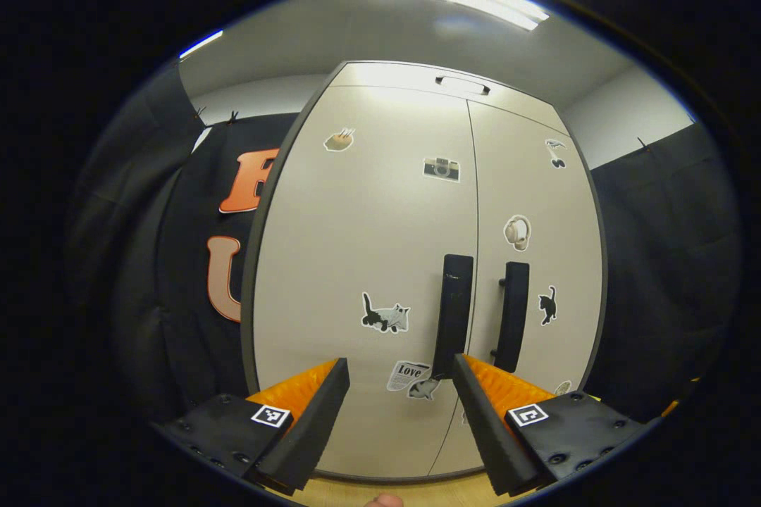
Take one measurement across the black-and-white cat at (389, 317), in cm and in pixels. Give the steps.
True size ~ 5.4 cm
Endpoints: (362, 308), (408, 324)
Size in pixels = sqrt((408 - 362)**2 + (324 - 308)**2) = 49 px
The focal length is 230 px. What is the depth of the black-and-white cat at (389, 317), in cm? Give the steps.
Depth = focal length * true size / size in pixels = 230 * 5.4 / 49 = 25.3 cm
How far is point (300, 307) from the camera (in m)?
0.232
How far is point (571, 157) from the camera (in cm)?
30.1
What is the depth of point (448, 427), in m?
0.219
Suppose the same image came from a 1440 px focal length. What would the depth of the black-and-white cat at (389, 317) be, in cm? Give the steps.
Depth = focal length * true size / size in pixels = 1440 * 5.4 / 49 = 158.7 cm
